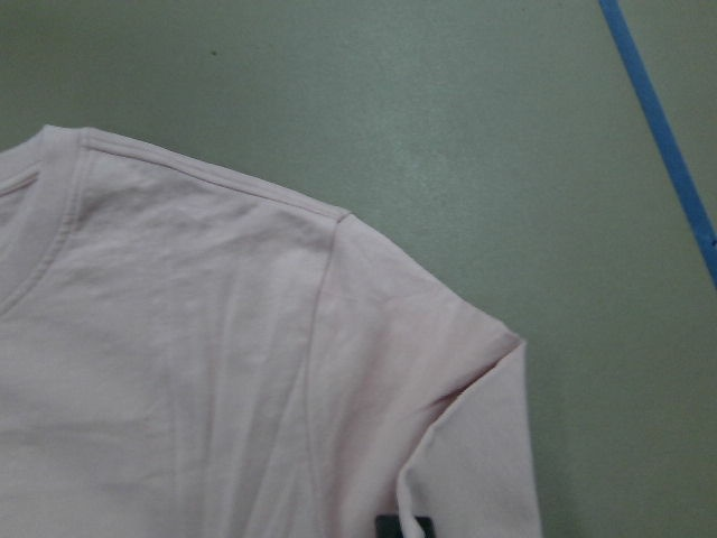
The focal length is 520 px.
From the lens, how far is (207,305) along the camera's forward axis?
22.6cm

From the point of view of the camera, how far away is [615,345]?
8.59 inches

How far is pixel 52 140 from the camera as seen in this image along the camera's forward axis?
0.25 metres

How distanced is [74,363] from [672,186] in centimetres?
28.0

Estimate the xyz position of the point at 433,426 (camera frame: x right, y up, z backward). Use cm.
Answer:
(2.7, -6.0, -19.5)

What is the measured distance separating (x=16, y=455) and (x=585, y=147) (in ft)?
0.93

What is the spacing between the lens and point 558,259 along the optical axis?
0.760ft

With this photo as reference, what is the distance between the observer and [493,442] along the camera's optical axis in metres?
0.19

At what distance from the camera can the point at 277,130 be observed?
0.840 feet

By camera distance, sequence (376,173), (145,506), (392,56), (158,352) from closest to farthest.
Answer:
(145,506) → (158,352) → (376,173) → (392,56)

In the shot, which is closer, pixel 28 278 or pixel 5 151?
pixel 28 278

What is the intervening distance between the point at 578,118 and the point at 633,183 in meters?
0.04

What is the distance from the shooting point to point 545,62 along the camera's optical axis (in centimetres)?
26.9

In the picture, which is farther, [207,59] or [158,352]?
[207,59]

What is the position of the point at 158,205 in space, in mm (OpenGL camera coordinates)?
(-94, 29, -243)

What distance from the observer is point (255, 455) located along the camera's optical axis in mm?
205

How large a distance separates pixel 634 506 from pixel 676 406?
44 mm

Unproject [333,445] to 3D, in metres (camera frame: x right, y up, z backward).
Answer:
(-0.011, -0.070, -0.205)

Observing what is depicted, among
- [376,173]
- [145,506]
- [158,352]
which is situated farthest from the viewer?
[376,173]

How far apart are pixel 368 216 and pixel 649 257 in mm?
127

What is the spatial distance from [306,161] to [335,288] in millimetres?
66

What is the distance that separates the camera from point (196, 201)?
0.797 feet

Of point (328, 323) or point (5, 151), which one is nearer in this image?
point (328, 323)
